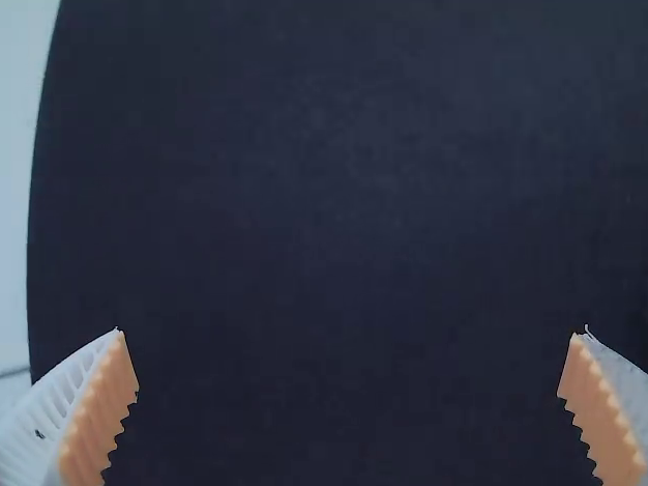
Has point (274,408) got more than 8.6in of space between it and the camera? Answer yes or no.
Yes.

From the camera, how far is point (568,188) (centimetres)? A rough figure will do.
30

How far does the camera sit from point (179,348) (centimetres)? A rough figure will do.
34

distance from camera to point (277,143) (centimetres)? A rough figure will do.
37

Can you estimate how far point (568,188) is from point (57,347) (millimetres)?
360

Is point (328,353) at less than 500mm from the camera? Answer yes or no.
Yes.

